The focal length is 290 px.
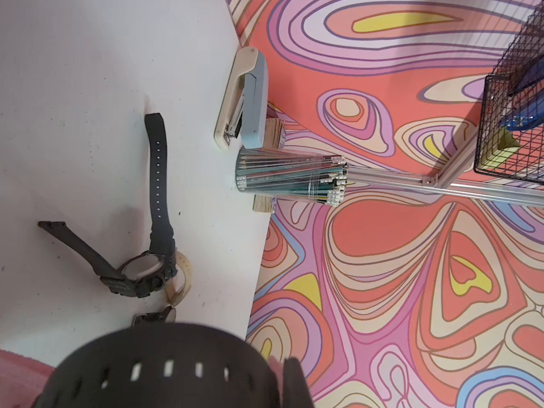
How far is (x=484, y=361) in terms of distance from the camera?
674mm

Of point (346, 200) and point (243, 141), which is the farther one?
point (346, 200)

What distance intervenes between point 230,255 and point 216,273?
0.060 metres

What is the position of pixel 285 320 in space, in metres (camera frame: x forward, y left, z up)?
(0.784, -0.036, -0.297)

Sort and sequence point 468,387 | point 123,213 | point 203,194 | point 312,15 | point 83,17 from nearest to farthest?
1. point 83,17
2. point 123,213
3. point 203,194
4. point 312,15
5. point 468,387

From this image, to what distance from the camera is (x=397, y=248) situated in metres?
0.792

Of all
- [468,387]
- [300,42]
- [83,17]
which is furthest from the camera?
[468,387]

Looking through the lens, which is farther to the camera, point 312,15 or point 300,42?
point 300,42

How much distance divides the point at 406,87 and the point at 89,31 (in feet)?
1.699

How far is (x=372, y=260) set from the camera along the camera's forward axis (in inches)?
31.22

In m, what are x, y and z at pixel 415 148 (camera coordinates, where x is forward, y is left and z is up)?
(0.721, -0.352, 0.128)

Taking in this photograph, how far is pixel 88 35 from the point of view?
20.9 cm

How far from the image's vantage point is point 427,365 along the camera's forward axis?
692 millimetres

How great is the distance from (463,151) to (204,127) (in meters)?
0.557

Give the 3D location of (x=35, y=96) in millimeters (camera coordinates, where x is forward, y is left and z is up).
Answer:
(180, 148, 63)

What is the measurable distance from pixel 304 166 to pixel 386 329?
0.488m

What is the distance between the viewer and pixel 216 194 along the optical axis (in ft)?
1.507

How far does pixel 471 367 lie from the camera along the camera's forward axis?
0.675 m

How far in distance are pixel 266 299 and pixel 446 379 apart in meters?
0.464

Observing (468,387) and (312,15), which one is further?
(468,387)

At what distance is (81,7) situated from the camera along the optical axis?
202 mm

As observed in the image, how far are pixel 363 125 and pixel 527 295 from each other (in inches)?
21.80

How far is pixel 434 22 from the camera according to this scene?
0.427 m
